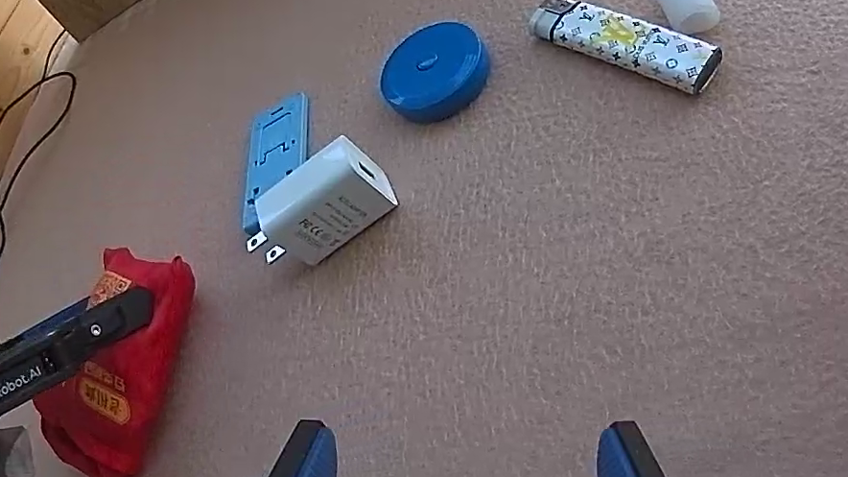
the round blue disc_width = 49 mm.
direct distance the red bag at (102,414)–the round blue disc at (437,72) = 219 mm.
